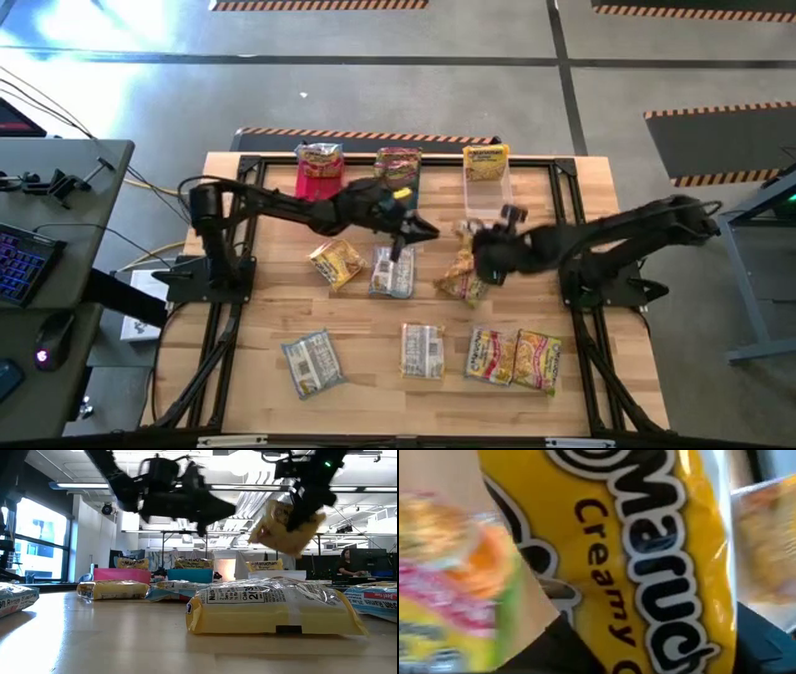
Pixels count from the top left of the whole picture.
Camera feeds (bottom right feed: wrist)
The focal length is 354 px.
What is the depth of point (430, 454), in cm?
22.8
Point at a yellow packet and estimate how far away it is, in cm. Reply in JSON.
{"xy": [635, 670], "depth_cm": 6.7}
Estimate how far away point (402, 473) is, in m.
0.219
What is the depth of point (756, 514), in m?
0.336
